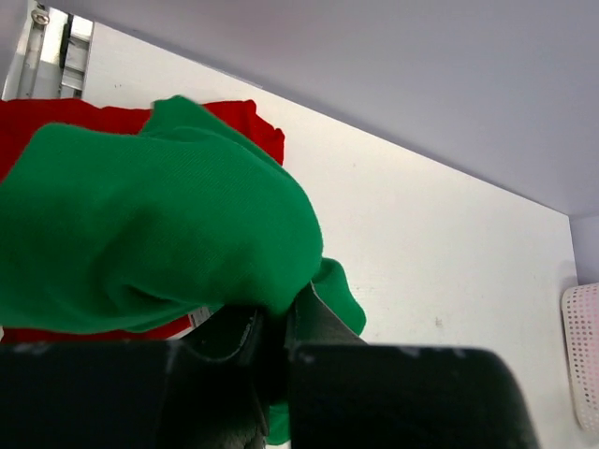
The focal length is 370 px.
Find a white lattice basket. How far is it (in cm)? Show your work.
Pixel: (581, 299)
Edge pixels: (580, 286), (580, 425)
Span in the image = 425 - 286 = 139 px
True span ≈ 28.5 cm
Distance = focal length * true span / span in the image = 370 * 28.5 / 139 = 75.9 cm
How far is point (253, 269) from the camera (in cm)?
10.1
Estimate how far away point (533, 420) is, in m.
0.671
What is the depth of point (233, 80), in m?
0.387
